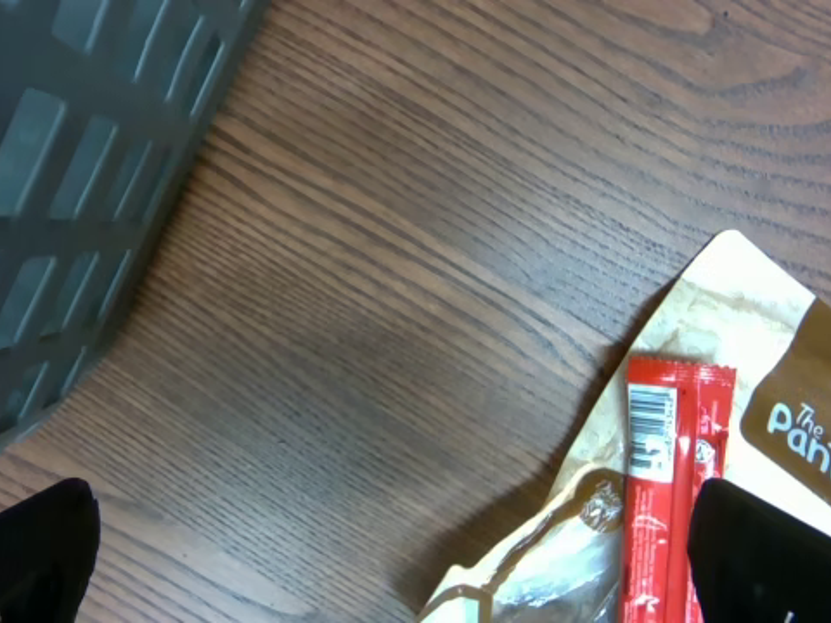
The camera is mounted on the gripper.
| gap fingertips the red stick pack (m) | 0.142 |
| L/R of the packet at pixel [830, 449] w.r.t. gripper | right |
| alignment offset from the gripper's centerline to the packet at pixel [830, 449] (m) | right 0.158, down 0.057 |
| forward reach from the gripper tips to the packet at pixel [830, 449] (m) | 0.085 |
